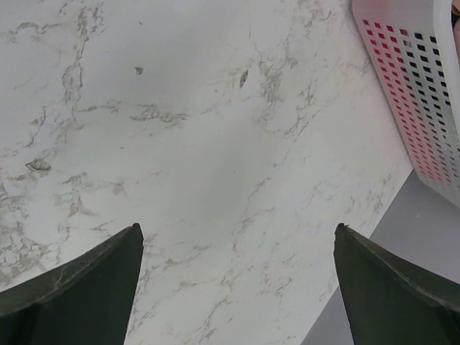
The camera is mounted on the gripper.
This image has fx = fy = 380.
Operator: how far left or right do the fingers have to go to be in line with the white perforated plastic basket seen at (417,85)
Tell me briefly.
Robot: 149 mm to the right, roughly.
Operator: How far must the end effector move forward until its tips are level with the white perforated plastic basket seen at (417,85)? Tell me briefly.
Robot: About 180 mm along the axis.
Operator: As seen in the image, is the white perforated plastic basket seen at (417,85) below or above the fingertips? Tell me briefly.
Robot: The white perforated plastic basket seen at (417,85) appears above the fingertips in the image.
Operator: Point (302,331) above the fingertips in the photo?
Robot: No.
